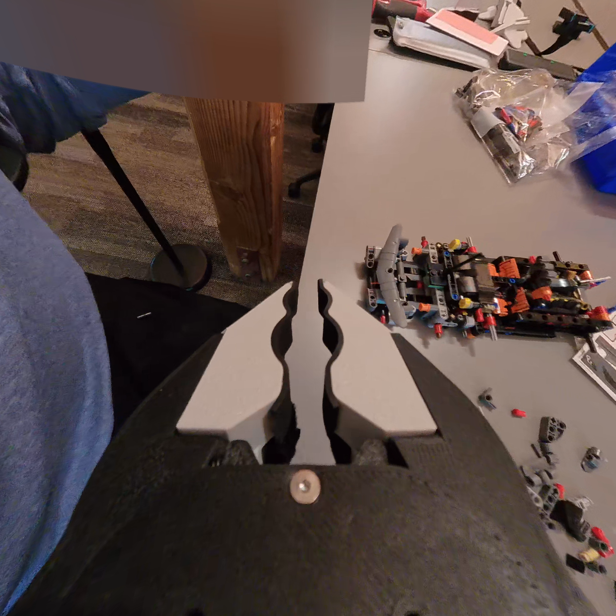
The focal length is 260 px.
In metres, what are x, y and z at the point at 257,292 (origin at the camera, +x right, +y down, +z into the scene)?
(-0.212, -0.066, 1.092)

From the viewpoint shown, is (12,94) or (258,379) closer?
(258,379)

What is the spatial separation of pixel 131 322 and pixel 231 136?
481mm

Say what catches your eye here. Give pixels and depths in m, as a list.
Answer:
- chassis (483, 286): 0.238 m
- grey table (416, 186): 0.343 m

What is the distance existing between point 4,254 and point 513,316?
1.346ft

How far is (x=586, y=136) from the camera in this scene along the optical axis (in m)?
0.366

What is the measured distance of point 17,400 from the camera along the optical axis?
0.459 ft

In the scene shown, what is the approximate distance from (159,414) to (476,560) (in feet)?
0.232

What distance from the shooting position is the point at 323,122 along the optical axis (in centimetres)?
103.9

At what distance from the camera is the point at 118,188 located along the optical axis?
1233 mm

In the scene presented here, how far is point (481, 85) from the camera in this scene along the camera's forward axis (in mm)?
405

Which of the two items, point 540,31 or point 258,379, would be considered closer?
point 258,379

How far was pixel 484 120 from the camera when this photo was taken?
38.7cm

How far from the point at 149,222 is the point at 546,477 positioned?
1014 millimetres

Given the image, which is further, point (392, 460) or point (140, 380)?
point (140, 380)

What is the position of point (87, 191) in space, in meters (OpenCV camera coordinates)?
(-1.030, -0.542, 1.205)

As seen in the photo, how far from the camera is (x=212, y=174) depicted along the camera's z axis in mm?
664

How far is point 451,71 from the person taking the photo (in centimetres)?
47.3
